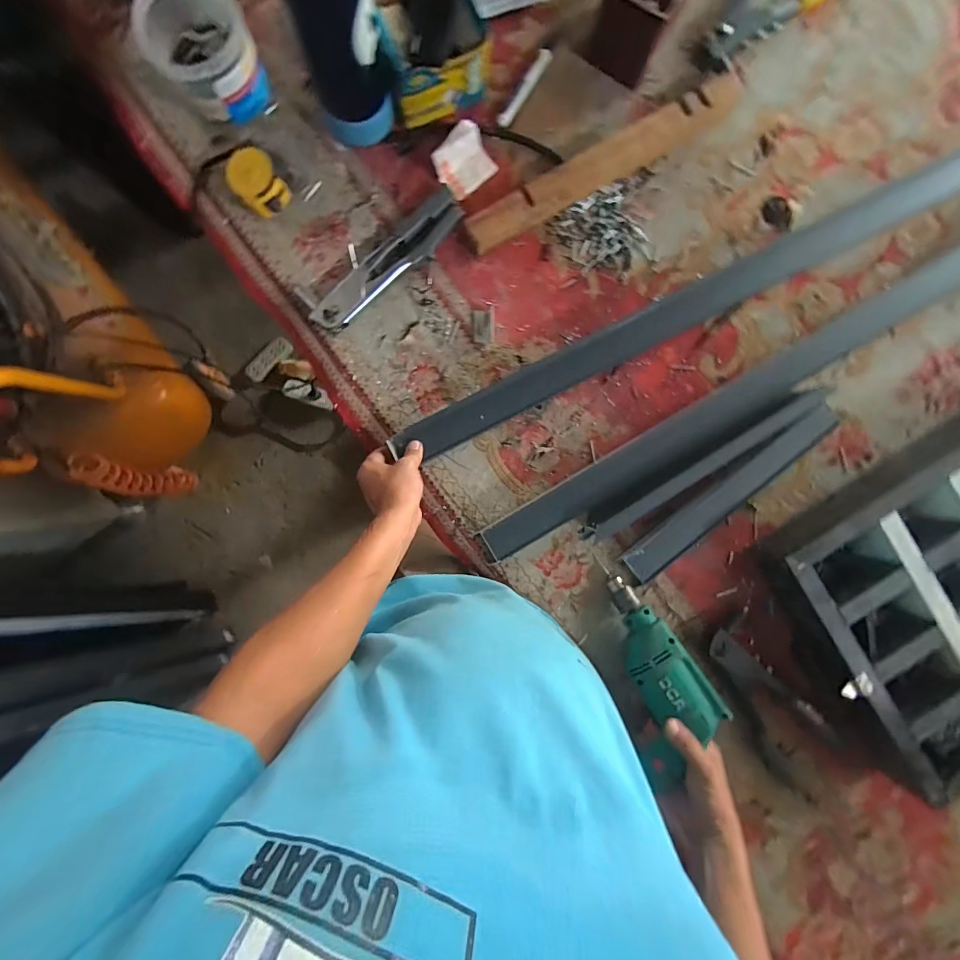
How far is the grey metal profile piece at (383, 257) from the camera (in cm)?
57.4
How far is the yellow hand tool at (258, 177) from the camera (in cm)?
54.1
